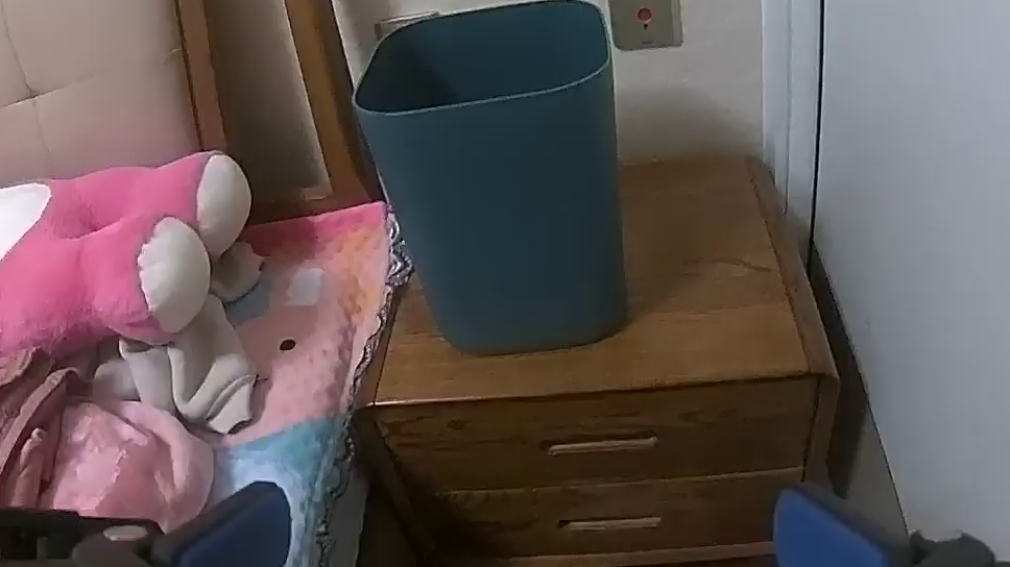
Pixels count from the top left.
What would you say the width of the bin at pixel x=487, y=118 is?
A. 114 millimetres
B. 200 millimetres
B. 200 millimetres

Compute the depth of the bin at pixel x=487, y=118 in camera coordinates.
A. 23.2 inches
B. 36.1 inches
A. 23.2 inches

